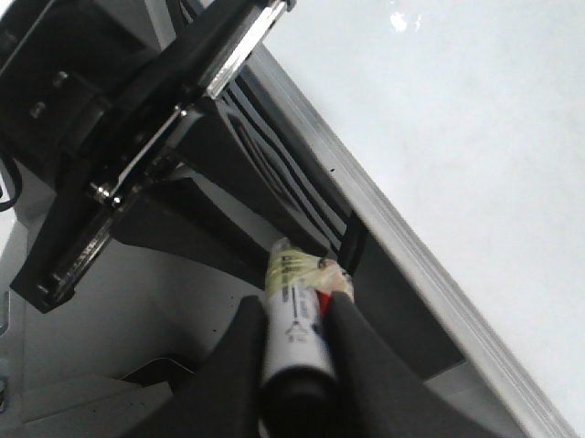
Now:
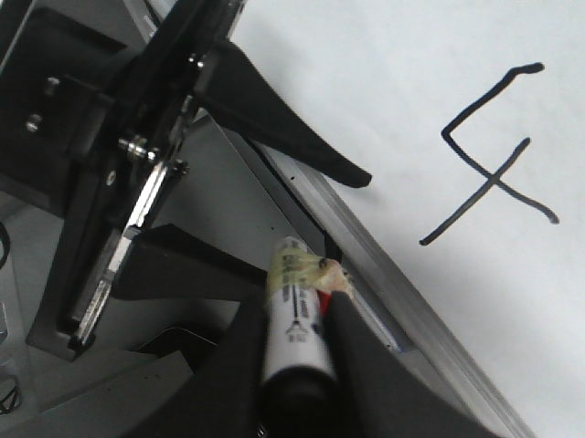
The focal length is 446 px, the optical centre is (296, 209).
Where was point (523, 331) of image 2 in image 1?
[570, 326]
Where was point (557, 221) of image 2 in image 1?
out of view
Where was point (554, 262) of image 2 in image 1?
out of view
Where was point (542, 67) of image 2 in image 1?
out of view
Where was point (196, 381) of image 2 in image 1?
on the gripper
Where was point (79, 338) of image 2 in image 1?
moved
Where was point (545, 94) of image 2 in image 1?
out of view
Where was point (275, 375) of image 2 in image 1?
on the gripper
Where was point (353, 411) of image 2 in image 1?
on the gripper
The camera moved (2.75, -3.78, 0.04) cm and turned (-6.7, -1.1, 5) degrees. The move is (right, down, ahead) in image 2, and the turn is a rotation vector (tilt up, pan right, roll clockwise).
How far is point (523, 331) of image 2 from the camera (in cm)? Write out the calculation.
Match in image 1: (570, 326)
Lens distortion: small
Without the rotation = (570, 326) rotated by (6.7, 1.1, -5) degrees = (583, 249)
Parallax in y = 249 - 331 = -82 px
Pixels from centre = 249 - 209 = 40 px
Depth = (focal length * move down - pixels from centre * move ahead) / parallax = (446 * (-3.78) - 40 * 0.04) / (-82) = (-1685.88 - 1.6) / (-82) = -1687.48 / (-82) = 20.6 cm
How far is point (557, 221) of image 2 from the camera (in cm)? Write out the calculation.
Match in image 1: out of view, so can't triangulate
Depth by eye ≈ 18.7 cm
